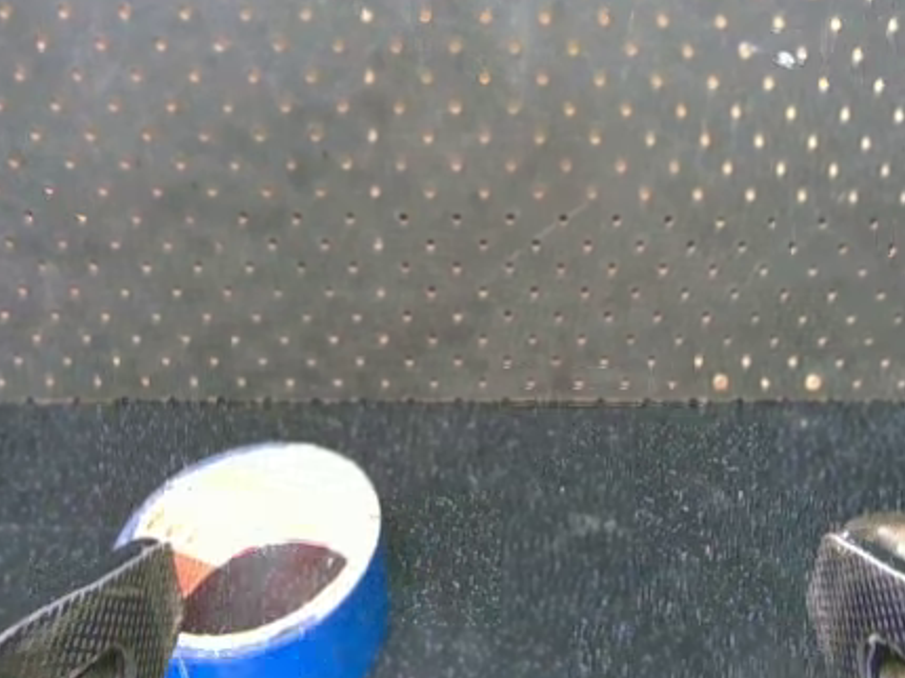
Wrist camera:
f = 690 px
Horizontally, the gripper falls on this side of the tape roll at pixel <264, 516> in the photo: right
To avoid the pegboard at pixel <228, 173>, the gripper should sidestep right.
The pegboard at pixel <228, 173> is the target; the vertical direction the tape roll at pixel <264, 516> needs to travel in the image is up.
